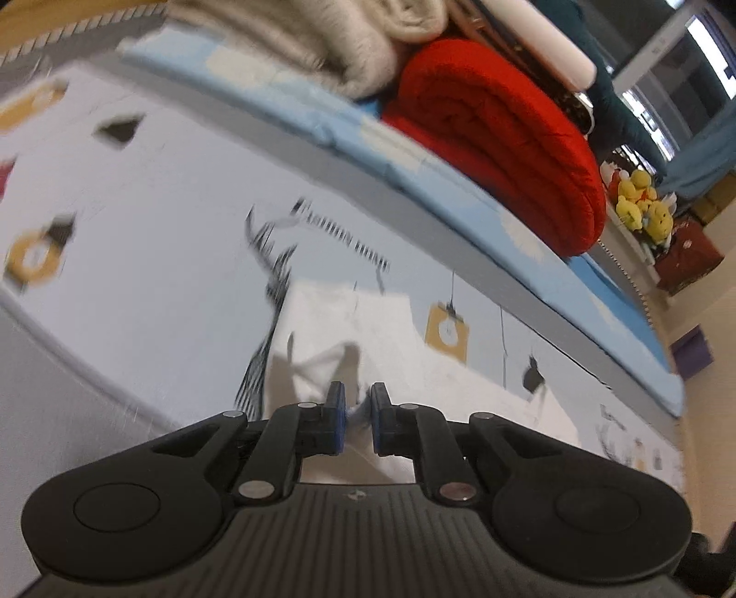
From the spot at (183, 205), how far is the rolled red blanket at (506, 137) (cm)? Number only.
Answer:
54.9
I want to know how far the rolled red blanket at (506, 137) is from the camera. Report lengths in cm. Number only.
Answer:
53.5
The spot at (592, 198) is it farther from camera than the spot at (613, 273)? Reply YES or NO.
Answer:
NO
Which of these is closer to the viewer: the spot at (579, 405) or the spot at (296, 195)?
Answer:
spot at (296, 195)
Camera distance of the spot at (372, 234) (cm)? Number only.
Answer:
39.6
What is the distance between the spot at (592, 198) and the spot at (372, 234), measured point to point (cm)? Number only.
Answer:
51.4
Determine whether the spot at (183, 205) is positioned at a distance of less than 60 cm from the camera. Reply YES or NO.
Answer:
YES
Looking at this photo, what's the depth of the spot at (285, 48) (cm)? Number only.
Answer:
48.2
